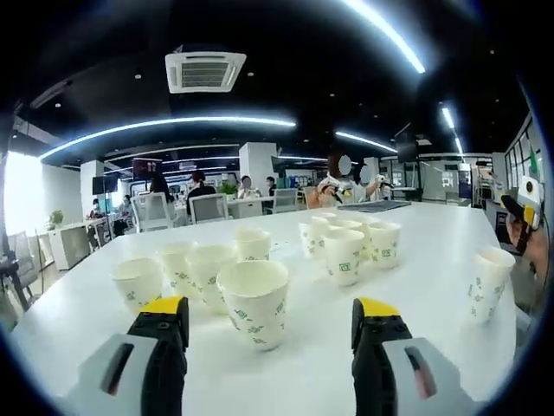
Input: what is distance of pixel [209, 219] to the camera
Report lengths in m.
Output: Roughly 2.065 metres
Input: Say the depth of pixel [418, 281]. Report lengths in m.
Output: Roughly 0.230 metres
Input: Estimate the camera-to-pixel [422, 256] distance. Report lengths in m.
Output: Roughly 0.316 metres
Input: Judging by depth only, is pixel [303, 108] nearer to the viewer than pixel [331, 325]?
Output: No
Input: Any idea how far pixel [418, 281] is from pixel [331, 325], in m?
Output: Roughly 0.187 metres
